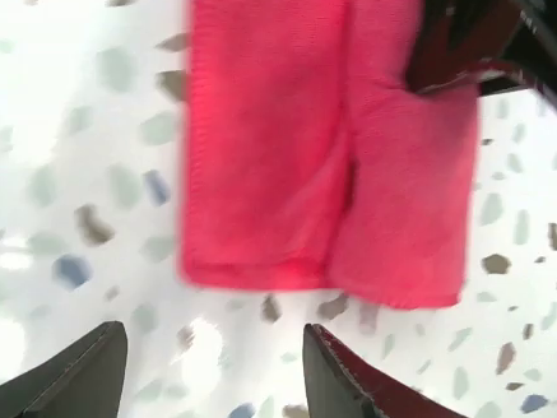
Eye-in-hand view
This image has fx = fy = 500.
Judge whether the towel located at [309, 133] lies more than 7 in away from the camera.
Yep
Judge whether the spot at pixel [224, 72] lies more than 20 in away from the camera.
Nope
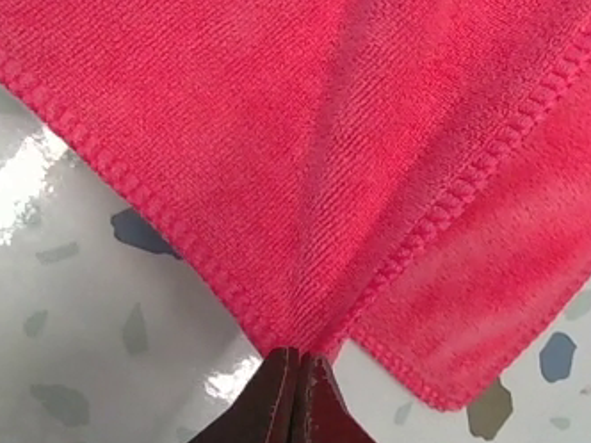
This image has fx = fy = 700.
Judge whether the towel located at [415, 50] lies more than 4.1 in away from the camera.
Yep
Judge whether the spot at pixel [474, 310] lies more than 3.1 in away from the camera.
Yep
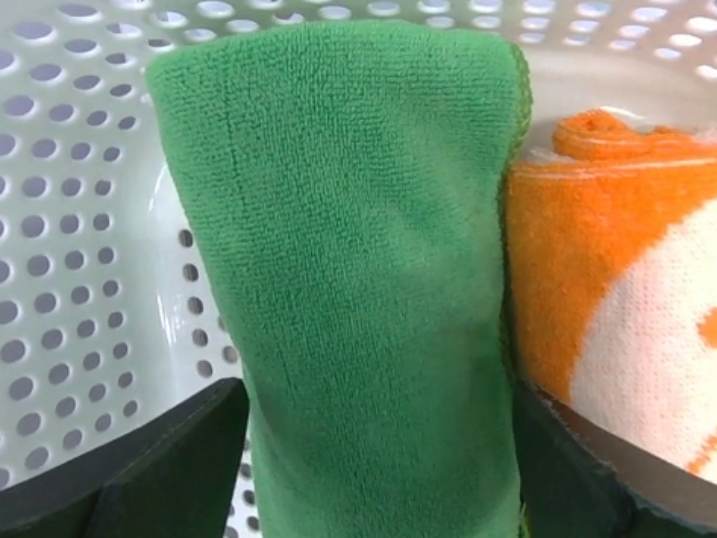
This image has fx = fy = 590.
Judge whether the green towel located at [355, 303] lies more than 2.6 in away from the camera.
Yep
Judge whether the spot at pixel [287, 53] lies more than 3 in away from the camera.
Yep
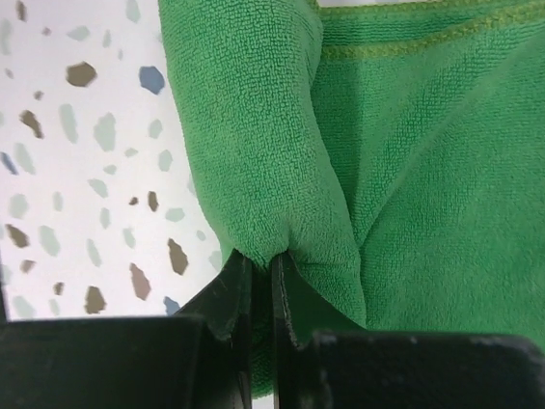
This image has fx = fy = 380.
Judge whether the green towel located at [239, 116] lies more than 6.6 in away from the camera.
Nope
Judge whether the spot at pixel [403, 257] lies more than 10 in away from the camera.
Nope
